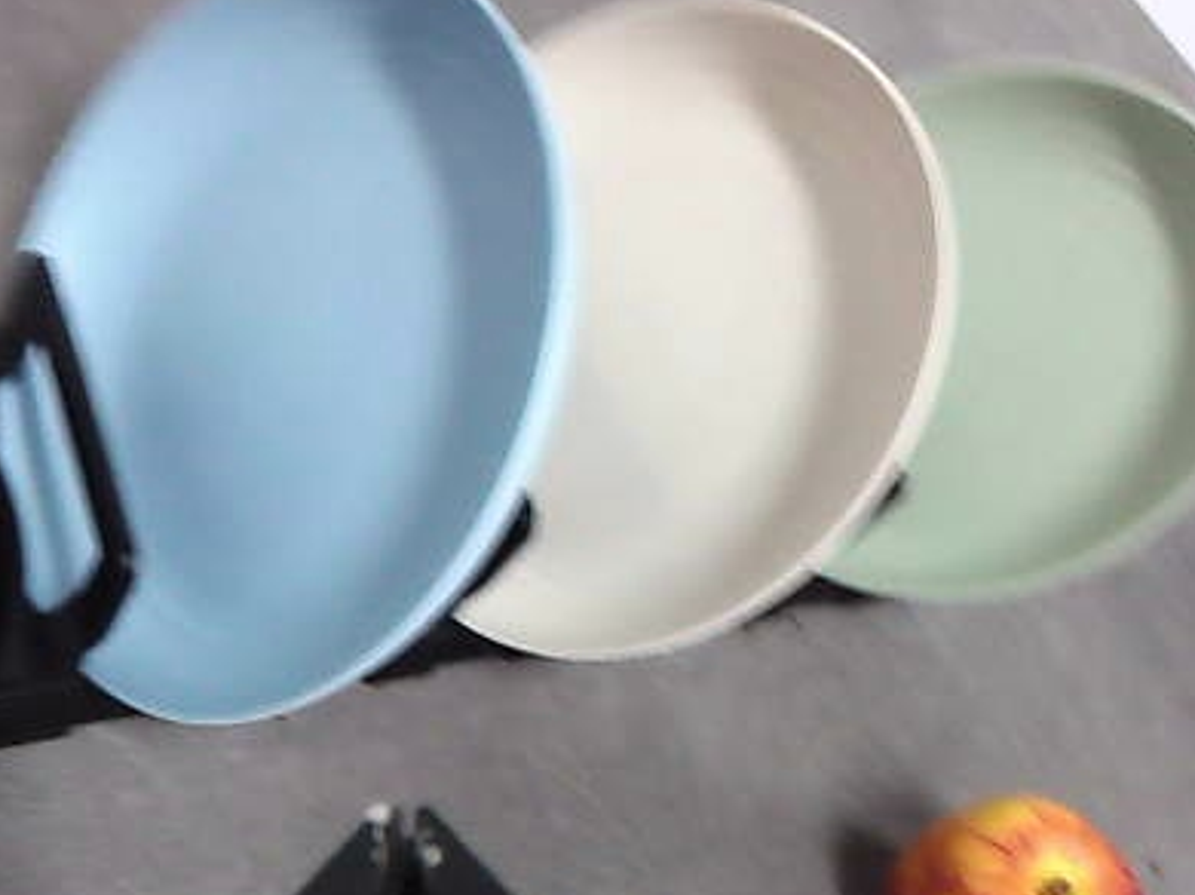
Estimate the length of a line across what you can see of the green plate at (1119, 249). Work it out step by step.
Actual size ~ 18.4 cm
Edge pixels: (1028, 588), (1119, 81)
Size in pixels = sqrt((1119 - 1028)**2 + (588 - 81)**2) = 515 px
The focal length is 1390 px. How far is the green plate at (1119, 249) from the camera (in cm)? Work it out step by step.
Distance from the camera = focal length * actual size / size in pixels = 1390 * 18.4 / 515 = 49.7 cm
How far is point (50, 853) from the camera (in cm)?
37.4
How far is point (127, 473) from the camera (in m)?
0.415
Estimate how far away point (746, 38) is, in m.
0.411
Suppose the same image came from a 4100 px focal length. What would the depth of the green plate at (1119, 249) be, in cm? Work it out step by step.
Distance from the camera = focal length * actual size / size in pixels = 4100 * 18.4 / 515 = 146.5 cm
